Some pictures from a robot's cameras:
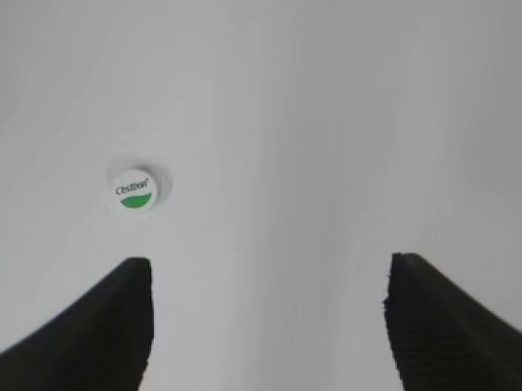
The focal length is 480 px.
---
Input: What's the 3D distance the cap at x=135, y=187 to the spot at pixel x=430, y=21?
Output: I get 23.5 centimetres.
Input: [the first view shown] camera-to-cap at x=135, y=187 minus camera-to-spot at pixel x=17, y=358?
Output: The cap at x=135, y=187 is 24.5 centimetres farther back.
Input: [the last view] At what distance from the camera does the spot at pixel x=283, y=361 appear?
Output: Maybe 34.0 centimetres.
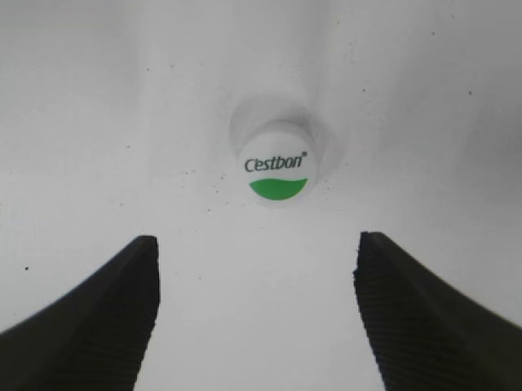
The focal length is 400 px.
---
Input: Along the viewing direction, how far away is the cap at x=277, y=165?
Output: The cap at x=277, y=165 sits about 13.0 centimetres away.
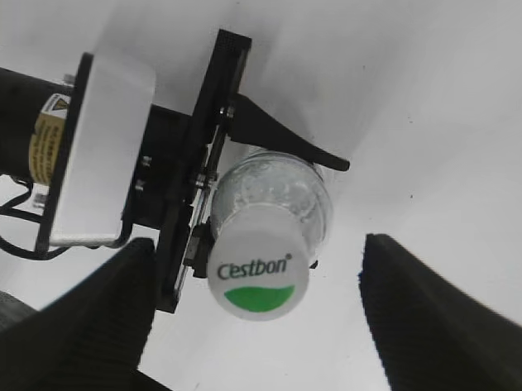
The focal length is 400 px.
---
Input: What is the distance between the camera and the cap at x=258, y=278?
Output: About 12.2 centimetres.
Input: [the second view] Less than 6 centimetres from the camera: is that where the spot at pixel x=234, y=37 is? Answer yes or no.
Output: no
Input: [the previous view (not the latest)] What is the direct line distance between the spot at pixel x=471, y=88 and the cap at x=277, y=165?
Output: About 6.4 centimetres, straight-line.
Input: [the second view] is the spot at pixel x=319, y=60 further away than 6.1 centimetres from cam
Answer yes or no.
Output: yes
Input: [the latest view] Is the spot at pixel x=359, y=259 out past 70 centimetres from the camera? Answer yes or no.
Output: no
